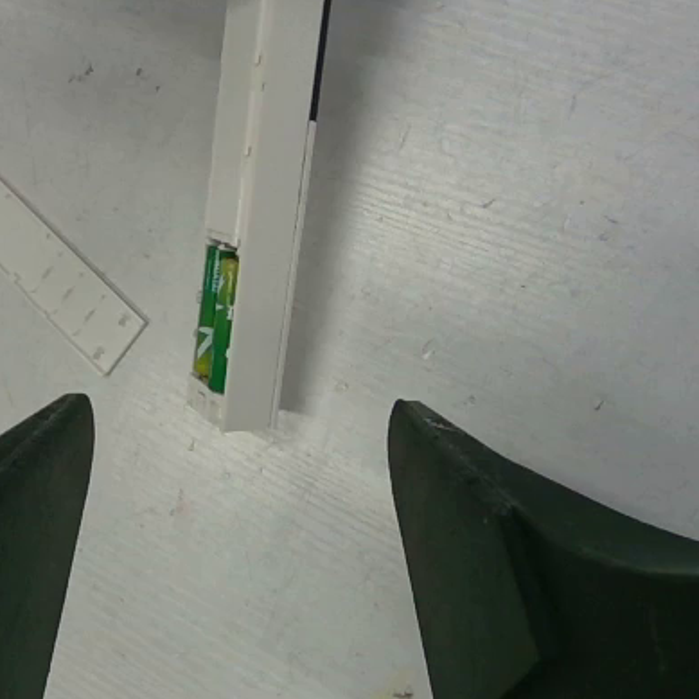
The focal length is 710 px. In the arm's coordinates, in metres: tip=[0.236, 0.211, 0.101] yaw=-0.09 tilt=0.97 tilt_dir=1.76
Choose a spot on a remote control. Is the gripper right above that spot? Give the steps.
Remote control: at (266, 150)
Going straight down, the gripper lands at: (350, 396)
Error right in the image ≈ -0.014 m
Error up in the image ≈ 0.073 m
Image right, in the arm's axes = (cos(yaw), sin(yaw)) = (cos(-0.09), sin(-0.09)) = (0.996, -0.090)
Image up, in the arm's axes = (-sin(yaw), cos(yaw)) = (0.090, 0.996)
Move = error right · image right + error up · image up = -0.014 · (0.996, -0.090) + 0.073 · (0.090, 0.996) = (-0.007, 0.074) m
Target = tip + move = (0.236, 0.211) + (-0.007, 0.074) = (0.229, 0.285) m
Distance to move = √((-0.007)² + 0.074²) = 0.074 m
Lined up (within 0.02 m)? 0.074 ≥ 0.02, so no
